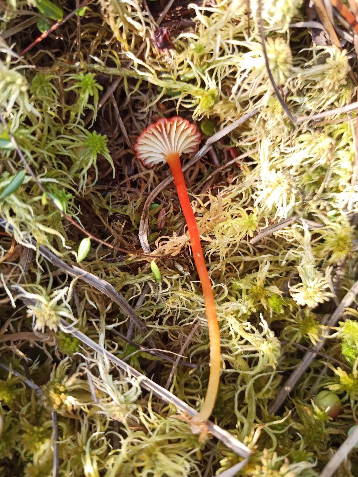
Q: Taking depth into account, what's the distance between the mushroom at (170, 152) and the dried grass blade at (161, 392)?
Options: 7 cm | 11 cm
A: 7 cm
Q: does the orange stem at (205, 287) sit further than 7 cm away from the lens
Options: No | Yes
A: Yes
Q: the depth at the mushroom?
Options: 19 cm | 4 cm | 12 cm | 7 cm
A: 12 cm
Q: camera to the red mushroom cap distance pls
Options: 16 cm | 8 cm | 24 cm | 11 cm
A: 11 cm
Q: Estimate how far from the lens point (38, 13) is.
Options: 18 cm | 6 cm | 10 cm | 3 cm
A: 10 cm
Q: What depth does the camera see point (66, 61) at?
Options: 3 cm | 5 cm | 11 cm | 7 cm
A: 11 cm
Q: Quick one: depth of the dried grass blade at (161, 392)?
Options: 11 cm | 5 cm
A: 11 cm
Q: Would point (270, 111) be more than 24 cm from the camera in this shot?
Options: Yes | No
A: No
